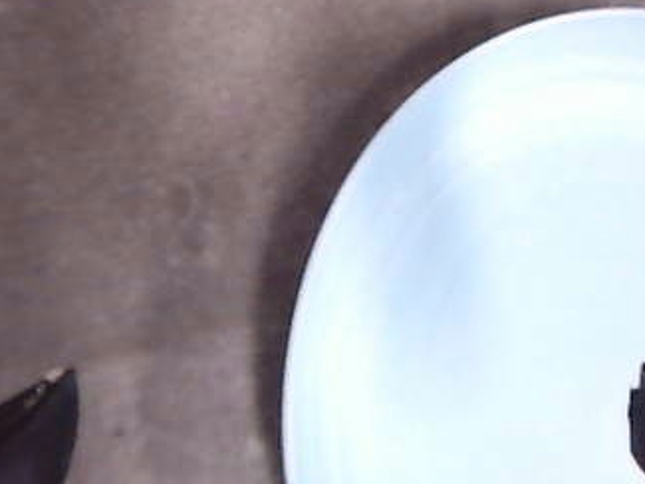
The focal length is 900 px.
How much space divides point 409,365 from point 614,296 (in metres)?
0.06

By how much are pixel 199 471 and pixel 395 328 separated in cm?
5.8

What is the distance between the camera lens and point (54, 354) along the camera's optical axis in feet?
0.68

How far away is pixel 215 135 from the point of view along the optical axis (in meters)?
0.23

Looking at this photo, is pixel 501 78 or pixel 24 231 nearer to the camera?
pixel 24 231

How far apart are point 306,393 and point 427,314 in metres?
0.04

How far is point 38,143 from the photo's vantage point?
213 mm

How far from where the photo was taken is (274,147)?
22.8 cm

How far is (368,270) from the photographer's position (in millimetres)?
222

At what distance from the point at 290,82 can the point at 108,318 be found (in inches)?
2.96

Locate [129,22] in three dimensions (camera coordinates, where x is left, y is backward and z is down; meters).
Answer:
(0.048, -0.224, -0.054)

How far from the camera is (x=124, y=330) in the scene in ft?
0.69

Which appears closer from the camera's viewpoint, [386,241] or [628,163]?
[386,241]

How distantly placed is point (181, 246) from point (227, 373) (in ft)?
0.11

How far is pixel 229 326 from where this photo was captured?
218mm

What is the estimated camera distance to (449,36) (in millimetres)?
247

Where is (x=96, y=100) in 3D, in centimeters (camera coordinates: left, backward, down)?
(5.4, -21.8, -3.4)

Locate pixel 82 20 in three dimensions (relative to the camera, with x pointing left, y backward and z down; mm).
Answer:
(58, -220, -54)

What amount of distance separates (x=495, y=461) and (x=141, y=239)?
0.10 meters

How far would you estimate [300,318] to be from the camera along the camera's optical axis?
0.20 meters
